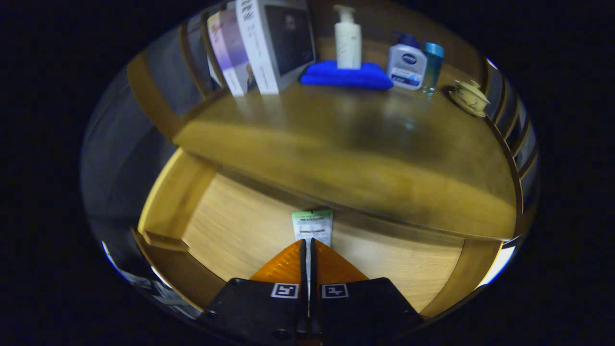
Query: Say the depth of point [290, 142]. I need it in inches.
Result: Approximately 5.5 in
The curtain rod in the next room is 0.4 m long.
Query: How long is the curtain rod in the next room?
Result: The curtain rod in the next room is 0.4 m long.
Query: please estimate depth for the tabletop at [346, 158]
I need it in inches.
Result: Approximately 4.9 in
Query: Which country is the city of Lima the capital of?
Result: Peru
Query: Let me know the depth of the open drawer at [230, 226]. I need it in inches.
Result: Approximately 8.7 in
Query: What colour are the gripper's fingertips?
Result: Orange
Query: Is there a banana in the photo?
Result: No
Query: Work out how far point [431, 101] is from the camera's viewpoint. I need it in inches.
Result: Approximately 6.8 in
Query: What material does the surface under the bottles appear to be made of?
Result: Wood
